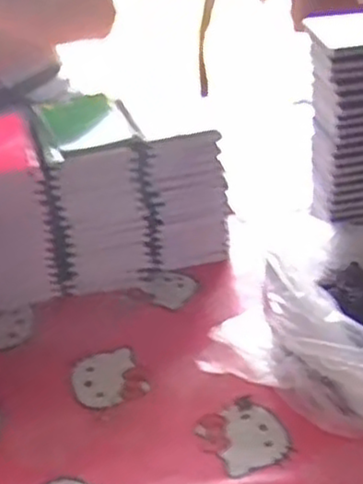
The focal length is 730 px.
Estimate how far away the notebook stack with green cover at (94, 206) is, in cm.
83.8
